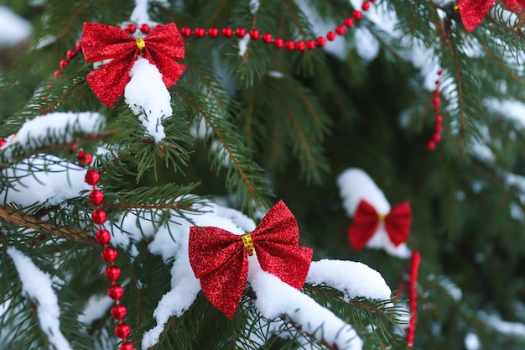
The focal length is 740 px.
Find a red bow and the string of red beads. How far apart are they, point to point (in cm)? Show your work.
Red bow: pixel (235, 251), depth: about 43.0 cm
String of red beads: pixel (413, 296), depth: about 57.6 cm
Gap across the image: about 14.3 cm
Depth gap = 57.6 - 43.0 = 14.6 cm
Distance = sqrt(gap across the image^2 + depth gap^2) = sqrt(14.3^2 + 14.6^2) = 20.4 cm
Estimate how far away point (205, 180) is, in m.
0.71
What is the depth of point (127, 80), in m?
0.46
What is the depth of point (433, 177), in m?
0.75
